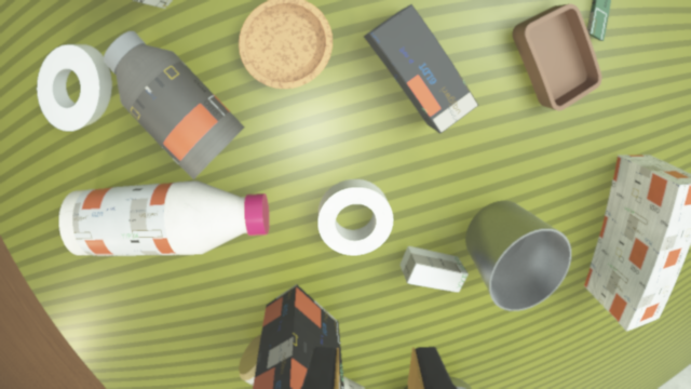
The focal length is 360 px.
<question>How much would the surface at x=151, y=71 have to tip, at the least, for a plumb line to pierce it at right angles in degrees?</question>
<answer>32°</answer>
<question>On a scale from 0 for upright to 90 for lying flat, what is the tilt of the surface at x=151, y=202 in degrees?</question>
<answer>39°</answer>
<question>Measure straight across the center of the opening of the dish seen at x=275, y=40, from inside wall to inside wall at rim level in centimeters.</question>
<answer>6 cm</answer>
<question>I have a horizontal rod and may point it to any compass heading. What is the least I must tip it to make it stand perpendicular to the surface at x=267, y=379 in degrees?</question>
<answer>0°</answer>
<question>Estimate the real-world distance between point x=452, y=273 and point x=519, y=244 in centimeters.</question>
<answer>8 cm</answer>
